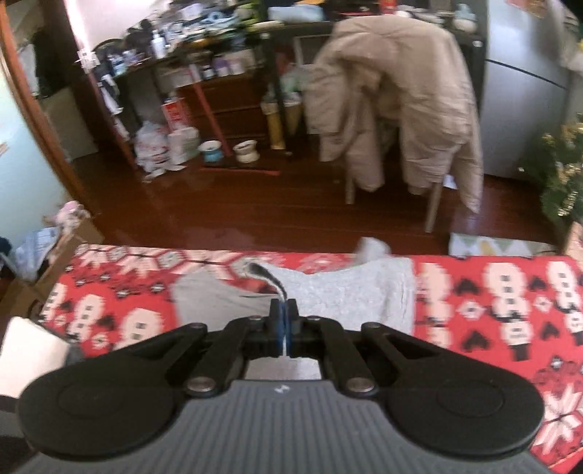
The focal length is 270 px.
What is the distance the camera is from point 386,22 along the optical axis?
0.477 m

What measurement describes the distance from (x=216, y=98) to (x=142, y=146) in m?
0.704

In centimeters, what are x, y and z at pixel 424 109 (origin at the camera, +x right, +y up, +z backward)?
(35.7, 32.4, -55.0)

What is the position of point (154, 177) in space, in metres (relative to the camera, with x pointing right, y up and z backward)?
(-0.854, 0.423, -1.647)

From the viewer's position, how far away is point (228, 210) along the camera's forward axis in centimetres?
127.3

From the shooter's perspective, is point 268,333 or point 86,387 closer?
point 86,387

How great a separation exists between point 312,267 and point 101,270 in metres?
0.376

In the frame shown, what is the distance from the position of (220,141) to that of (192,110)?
1.083 ft

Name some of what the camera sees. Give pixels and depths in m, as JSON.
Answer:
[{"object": "counter", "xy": [510, 291], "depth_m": 0.256}, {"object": "shirt", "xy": [346, 291], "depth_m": 0.260}]

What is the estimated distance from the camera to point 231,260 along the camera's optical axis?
380mm

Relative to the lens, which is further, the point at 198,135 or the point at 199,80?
the point at 198,135

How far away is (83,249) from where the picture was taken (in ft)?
1.520

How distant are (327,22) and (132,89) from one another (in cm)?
165.4

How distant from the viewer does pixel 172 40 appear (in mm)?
1162

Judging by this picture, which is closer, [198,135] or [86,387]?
[86,387]

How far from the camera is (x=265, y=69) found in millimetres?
1250

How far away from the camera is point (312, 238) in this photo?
1062mm

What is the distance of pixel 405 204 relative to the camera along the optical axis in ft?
3.540
